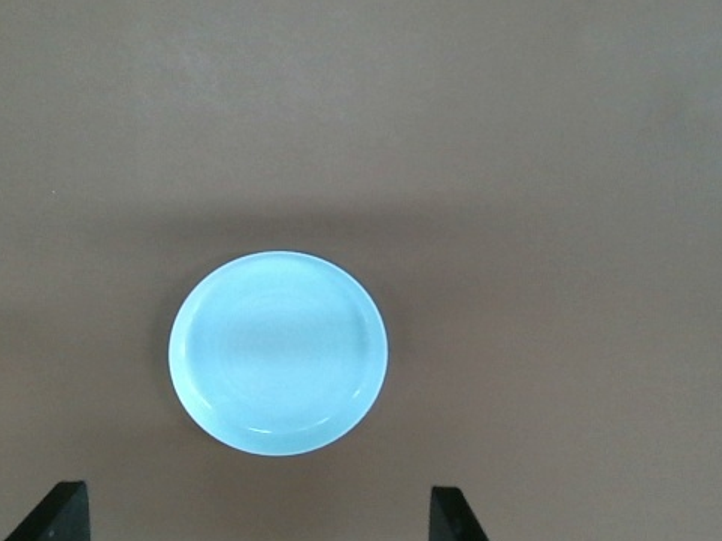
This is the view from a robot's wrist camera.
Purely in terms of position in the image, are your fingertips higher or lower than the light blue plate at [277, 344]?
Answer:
Lower.
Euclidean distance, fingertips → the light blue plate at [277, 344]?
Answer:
About 0.343 m.
